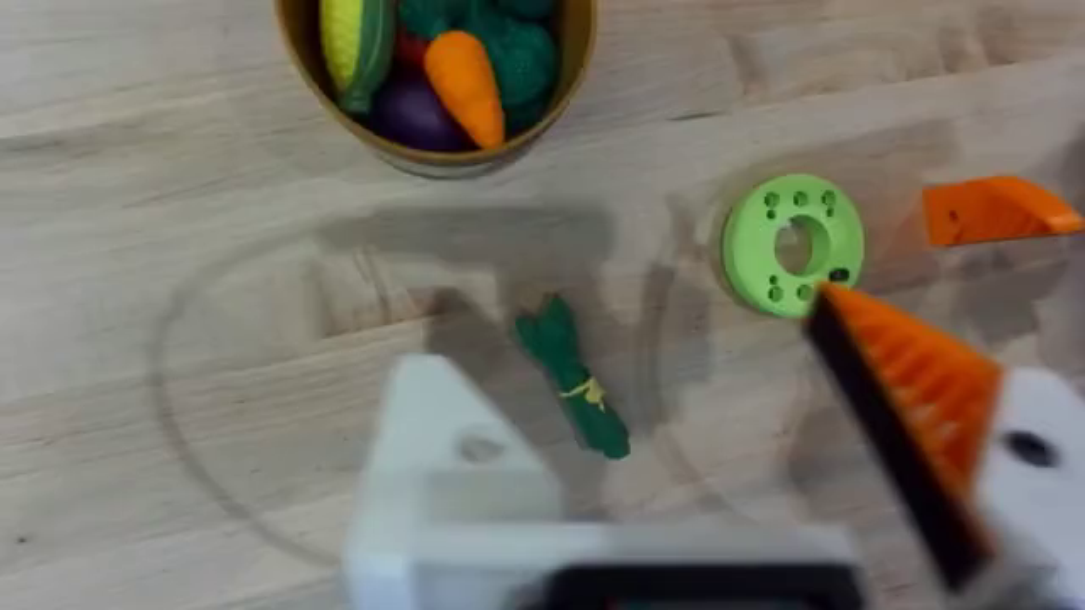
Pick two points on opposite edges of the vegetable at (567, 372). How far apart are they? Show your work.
Real span ≈ 10.3 cm
Opposite edges: (537, 310), (611, 459)
Span in pixels = sqrt((611 - 537)^2 + (459 - 310)^2) = 166 px
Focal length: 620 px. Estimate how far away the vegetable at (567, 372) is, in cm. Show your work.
Distance from the camera = focal length * real span / span in pixels = 620 * 10.3 / 166 = 38.5 cm
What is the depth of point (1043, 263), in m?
0.446
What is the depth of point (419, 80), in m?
0.315
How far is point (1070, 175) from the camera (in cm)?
45.6
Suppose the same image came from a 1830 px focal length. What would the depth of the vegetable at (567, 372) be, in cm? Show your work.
Distance from the camera = focal length * real span / span in pixels = 1830 * 10.3 / 166 = 113.5 cm
